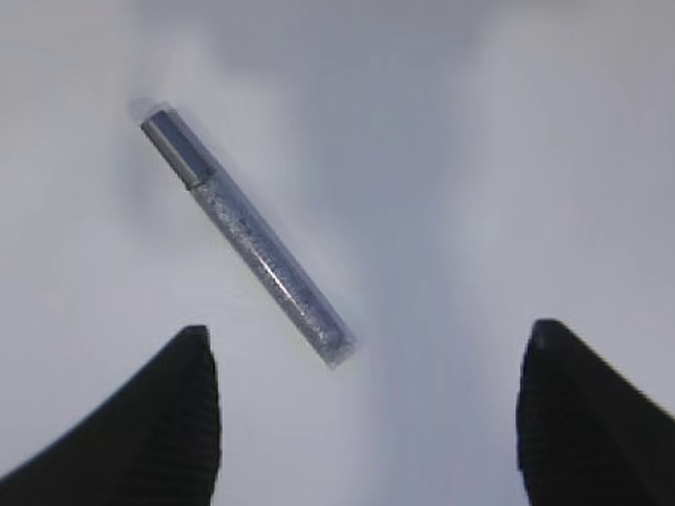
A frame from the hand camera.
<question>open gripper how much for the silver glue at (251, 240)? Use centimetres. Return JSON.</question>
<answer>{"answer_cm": 1.6}</answer>
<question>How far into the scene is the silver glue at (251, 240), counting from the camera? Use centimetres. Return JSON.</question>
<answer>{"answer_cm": 30.2}</answer>
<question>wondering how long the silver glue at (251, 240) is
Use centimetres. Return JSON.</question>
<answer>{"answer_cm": 13.0}</answer>
